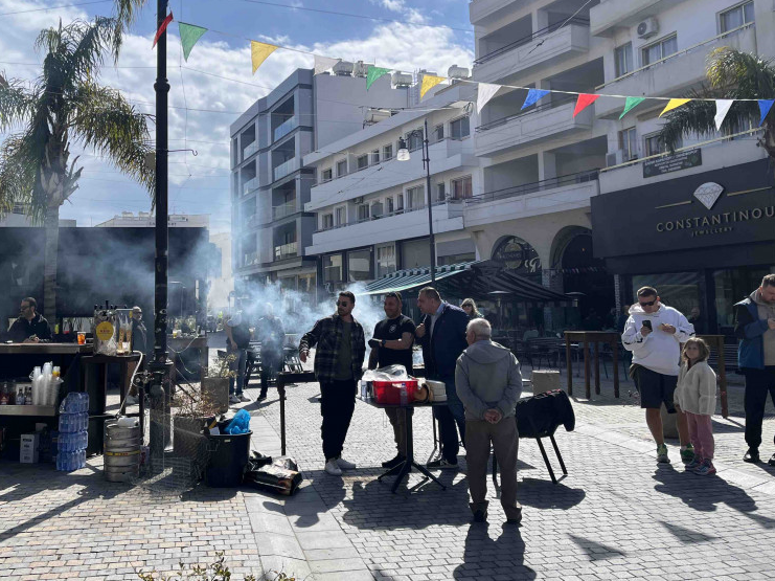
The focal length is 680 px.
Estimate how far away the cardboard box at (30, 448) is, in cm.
728.9
